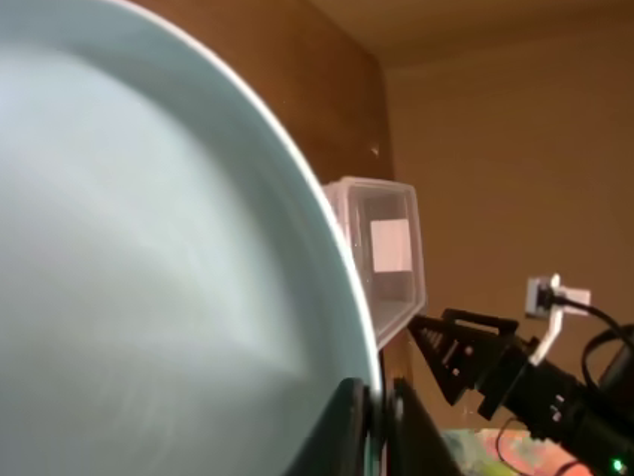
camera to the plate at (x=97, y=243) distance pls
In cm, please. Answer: Depth: 11.6 centimetres.
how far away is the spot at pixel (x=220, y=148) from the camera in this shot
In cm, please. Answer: 11.6 centimetres.
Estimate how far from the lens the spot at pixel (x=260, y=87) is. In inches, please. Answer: Roughly 21.2 inches from the viewpoint.
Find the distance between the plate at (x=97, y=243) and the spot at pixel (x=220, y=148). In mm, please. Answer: They're about 35 millimetres apart.
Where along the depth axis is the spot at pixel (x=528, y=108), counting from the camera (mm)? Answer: Close to 864 millimetres.
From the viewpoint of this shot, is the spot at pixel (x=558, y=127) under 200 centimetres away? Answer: yes
